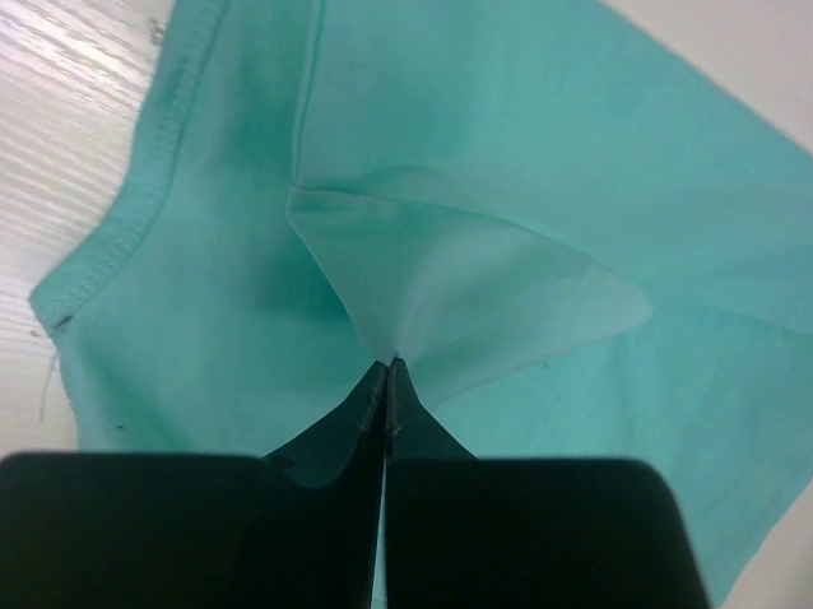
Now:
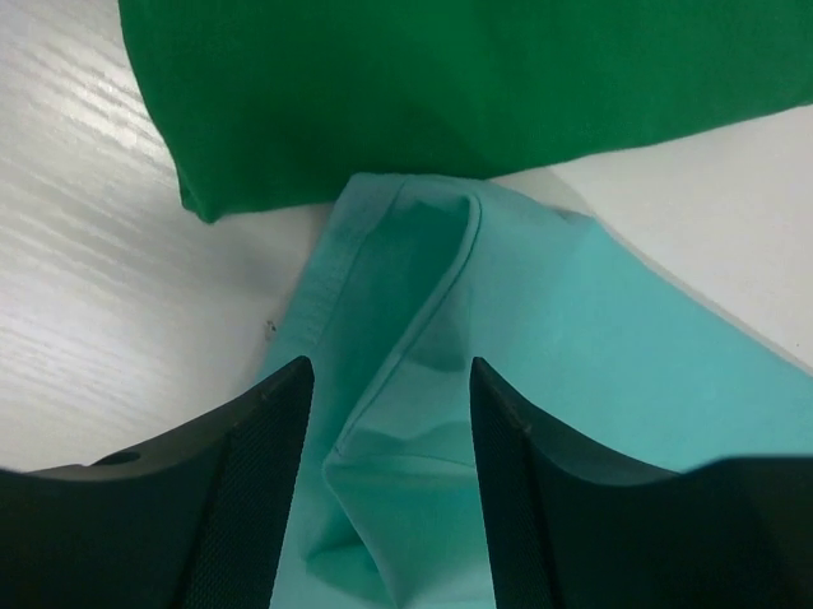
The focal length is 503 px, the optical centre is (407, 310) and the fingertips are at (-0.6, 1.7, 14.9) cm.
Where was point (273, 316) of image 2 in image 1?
[154, 12]
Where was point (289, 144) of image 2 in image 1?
out of view
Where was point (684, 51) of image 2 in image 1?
out of view
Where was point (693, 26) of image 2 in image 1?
out of view
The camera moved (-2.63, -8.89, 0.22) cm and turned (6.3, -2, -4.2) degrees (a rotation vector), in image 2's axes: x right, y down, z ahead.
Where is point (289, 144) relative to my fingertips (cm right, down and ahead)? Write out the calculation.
Same point in image 1: out of view, so can't triangulate
Depth ≈ 13.5 cm
Right of the camera = (x - centre x) × depth / focal length = (289 - 407) × 13.5 / 503 = -3.2 cm
Down from the camera = (y - centre y) × depth / focal length = (144 - 310) × 13.5 / 503 = -4.5 cm
From the fingertips = (right, down, depth) - fingertips = (-3.2, -4.5, 13.5) - (-0.6, 1.7, 14.9) = (-2.6, -6.2, -1.4) cm
Would the fingertips close on that exact spot? no
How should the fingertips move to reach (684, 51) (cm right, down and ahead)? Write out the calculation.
Same point in image 1: out of view, so can't triangulate
Depth ≈ 15.6 cm
Right of the camera ≈ 8.7 cm
Down from the camera ≈ -8.2 cm
From the fingertips = (right, down, depth) - fingertips = (8.7, -8.2, 15.6) - (-0.6, 1.7, 14.9) = (9.3, -9.9, 0.7) cm
Would the fingertips close on that exact spot? no
